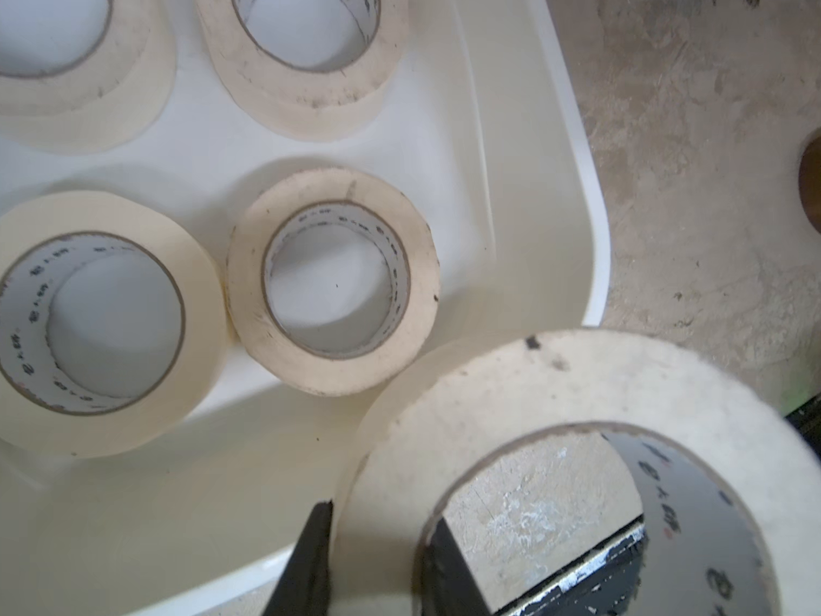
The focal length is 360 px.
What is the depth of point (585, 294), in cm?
17.1
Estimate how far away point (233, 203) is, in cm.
21.9
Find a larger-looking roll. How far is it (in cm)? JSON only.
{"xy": [81, 106], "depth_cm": 17.2}
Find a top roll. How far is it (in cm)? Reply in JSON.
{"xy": [312, 104], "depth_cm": 19.5}
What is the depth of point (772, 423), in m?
0.07
